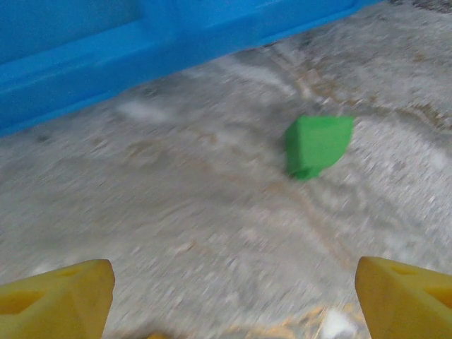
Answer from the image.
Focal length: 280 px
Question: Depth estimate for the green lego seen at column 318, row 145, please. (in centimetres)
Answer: approx. 15.1 cm

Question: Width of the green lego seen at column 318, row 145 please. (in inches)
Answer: approx. 1.5 in

